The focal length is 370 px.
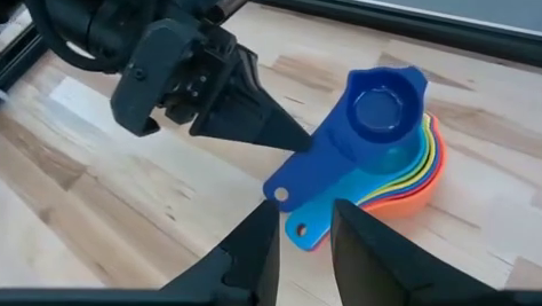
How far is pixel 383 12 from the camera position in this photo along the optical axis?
17.22 inches

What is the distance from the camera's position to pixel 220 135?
0.235m

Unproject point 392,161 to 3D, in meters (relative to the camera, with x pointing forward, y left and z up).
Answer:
(0.244, -0.080, -0.005)

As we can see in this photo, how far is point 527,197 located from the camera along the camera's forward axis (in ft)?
0.991

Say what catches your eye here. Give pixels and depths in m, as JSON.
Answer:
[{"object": "dark blue plastic measuring cup", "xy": [359, 126], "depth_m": 0.242}]

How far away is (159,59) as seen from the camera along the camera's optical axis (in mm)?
200

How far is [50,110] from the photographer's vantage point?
22.05 inches

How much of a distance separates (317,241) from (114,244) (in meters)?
0.248

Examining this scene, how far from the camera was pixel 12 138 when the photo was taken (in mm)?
556

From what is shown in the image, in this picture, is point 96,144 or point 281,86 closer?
point 281,86

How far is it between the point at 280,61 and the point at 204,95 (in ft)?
0.845

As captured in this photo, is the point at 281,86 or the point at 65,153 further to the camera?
the point at 65,153

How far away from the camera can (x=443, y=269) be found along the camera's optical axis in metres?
0.065

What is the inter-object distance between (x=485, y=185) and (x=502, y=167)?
22 millimetres

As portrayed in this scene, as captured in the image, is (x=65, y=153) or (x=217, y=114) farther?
(x=65, y=153)

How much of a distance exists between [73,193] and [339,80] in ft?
1.153

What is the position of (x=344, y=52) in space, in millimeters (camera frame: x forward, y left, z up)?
(441, -88, 120)

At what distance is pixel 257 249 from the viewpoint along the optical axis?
73 mm
